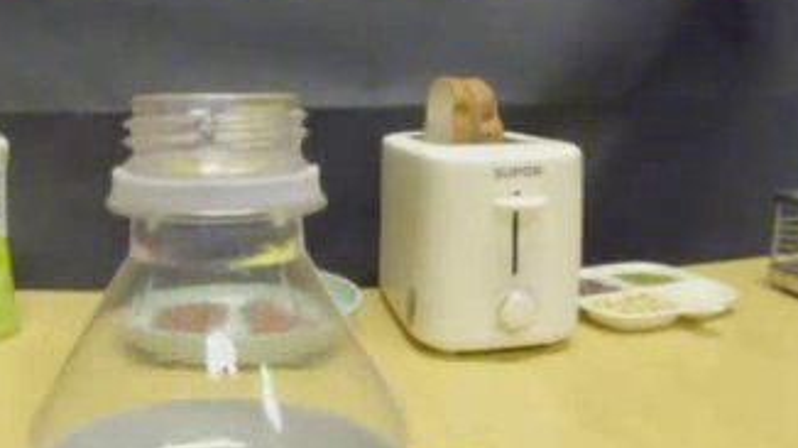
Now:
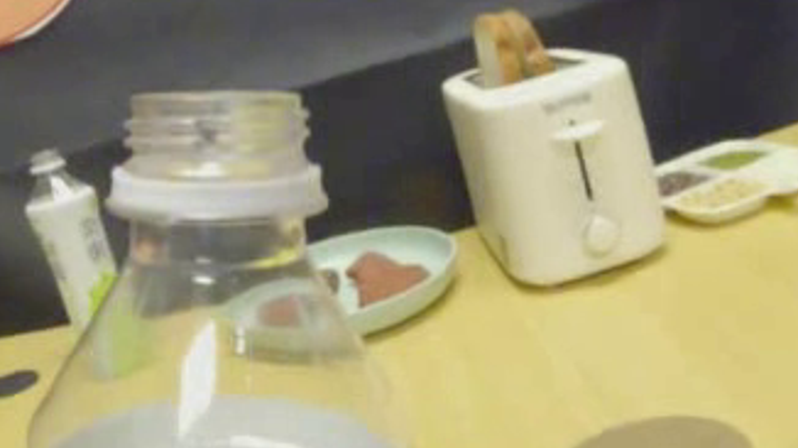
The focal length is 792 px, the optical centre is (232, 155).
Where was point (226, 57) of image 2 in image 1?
[167, 59]
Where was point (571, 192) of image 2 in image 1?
[498, 263]
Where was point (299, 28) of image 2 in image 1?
[246, 51]
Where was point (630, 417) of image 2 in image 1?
out of view
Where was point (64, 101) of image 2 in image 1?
out of view
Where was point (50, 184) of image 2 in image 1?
out of view
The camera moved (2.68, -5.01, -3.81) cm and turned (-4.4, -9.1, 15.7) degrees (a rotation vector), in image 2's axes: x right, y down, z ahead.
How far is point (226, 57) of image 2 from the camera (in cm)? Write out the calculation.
In image 1: (167, 59)
Lens distortion: too large to triangulate
Depth ~ 88.9 cm
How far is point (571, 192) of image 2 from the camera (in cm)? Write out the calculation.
In image 1: (498, 263)
Lens distortion: too large to triangulate
Depth ~ 54.1 cm
